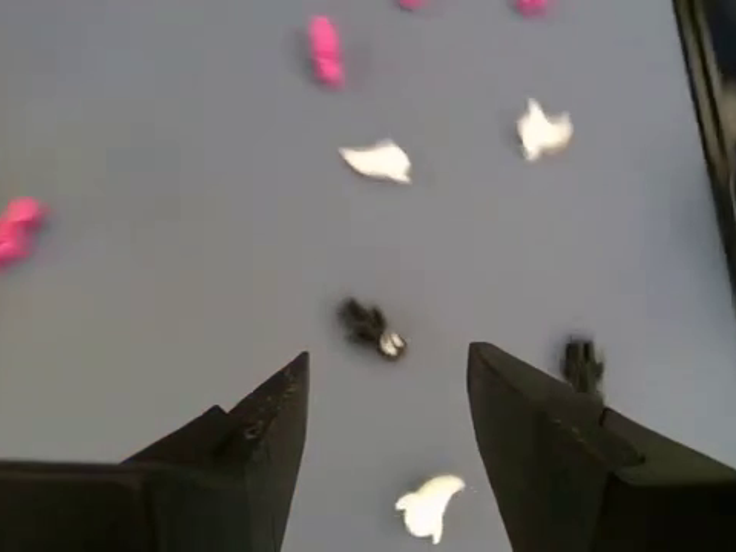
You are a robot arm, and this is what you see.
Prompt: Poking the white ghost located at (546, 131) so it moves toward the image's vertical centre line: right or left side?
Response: right

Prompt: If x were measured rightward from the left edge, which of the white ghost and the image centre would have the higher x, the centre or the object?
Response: the object

